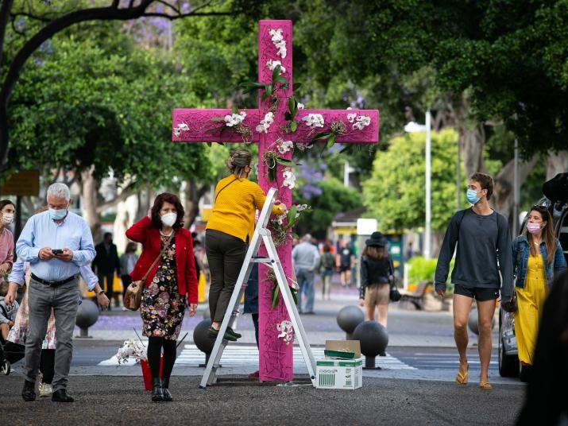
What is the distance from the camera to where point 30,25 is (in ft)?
87.8

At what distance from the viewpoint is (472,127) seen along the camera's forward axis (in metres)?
31.3

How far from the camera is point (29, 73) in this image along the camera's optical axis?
2929 cm

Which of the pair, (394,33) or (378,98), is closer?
(394,33)

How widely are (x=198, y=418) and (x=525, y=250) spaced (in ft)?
13.6

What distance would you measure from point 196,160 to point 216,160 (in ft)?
43.2

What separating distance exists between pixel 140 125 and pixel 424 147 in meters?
34.5

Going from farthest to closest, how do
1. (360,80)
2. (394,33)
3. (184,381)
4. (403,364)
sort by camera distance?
(360,80) → (394,33) → (403,364) → (184,381)

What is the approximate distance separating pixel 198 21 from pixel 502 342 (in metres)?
20.3

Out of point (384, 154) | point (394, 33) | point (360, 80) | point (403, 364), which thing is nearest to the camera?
point (403, 364)

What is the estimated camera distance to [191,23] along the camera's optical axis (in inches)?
1277

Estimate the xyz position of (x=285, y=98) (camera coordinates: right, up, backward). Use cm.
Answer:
(1, 104, -1074)

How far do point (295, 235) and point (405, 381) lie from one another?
2.10m

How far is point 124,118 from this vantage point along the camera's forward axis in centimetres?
3054

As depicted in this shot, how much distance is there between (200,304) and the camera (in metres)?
33.6

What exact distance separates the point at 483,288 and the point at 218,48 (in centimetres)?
2066

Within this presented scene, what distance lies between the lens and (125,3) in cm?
3438

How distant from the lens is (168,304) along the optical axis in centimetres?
931

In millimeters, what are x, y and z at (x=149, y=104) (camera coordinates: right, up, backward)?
(-3625, 2928, -31834)

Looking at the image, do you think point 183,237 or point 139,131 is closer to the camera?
point 183,237

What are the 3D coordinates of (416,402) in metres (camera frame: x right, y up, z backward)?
(1.06, -1.51, -9.41)

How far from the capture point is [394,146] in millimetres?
65115

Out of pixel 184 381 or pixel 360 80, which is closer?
pixel 184 381
